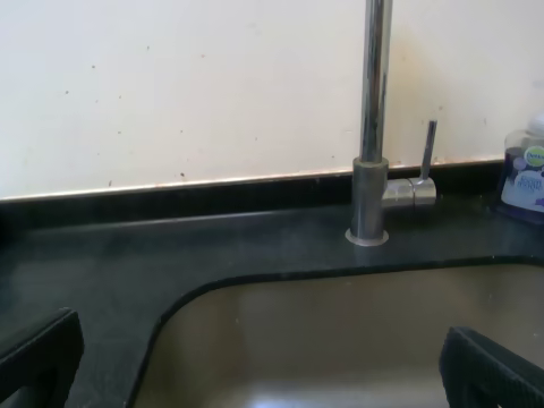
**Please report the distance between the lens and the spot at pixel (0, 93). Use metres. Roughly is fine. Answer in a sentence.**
From where the picture was taken, the spot at pixel (0, 93) is about 0.44 meters away.

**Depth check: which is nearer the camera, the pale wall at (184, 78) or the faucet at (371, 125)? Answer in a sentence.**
Of the pale wall at (184, 78) and the faucet at (371, 125), nearest the camera position is the faucet.

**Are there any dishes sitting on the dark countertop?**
No

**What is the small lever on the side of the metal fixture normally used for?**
It is used to turn the water on and off and adjust its flow or temperature.

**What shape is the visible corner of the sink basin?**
Rounded

